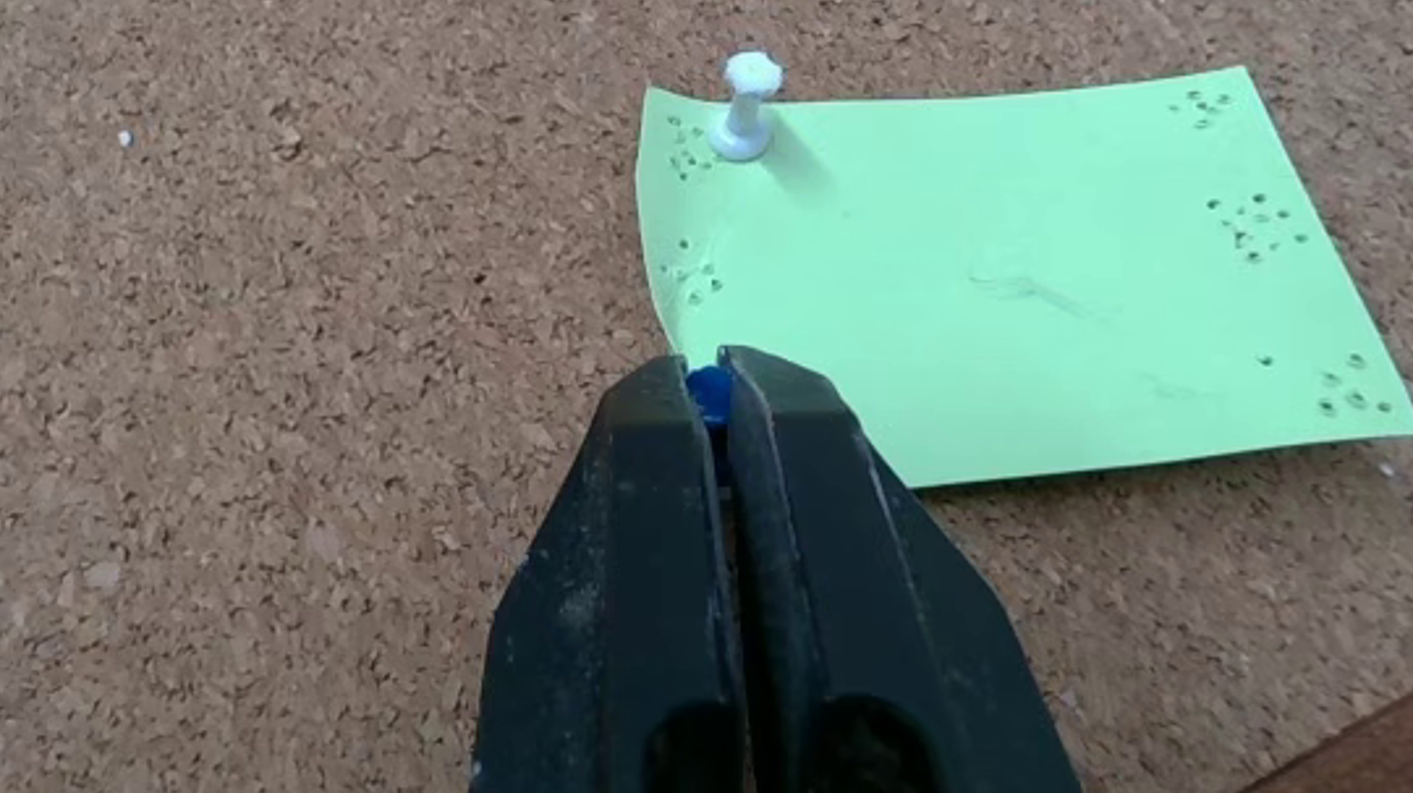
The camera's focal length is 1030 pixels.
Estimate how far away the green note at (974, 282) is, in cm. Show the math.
True span ≈ 7.9 cm
Edges: (651, 294), (1346, 269)
Apparent span = √((1346 − 651)² + (294 − 269)²) = 695 px
Depth = focal length × true span ÷ apparent span = 1030 × 7.9 ÷ 695 = 11.7 cm
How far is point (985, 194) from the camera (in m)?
0.122
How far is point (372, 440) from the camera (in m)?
0.109
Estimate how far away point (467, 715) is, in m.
0.095
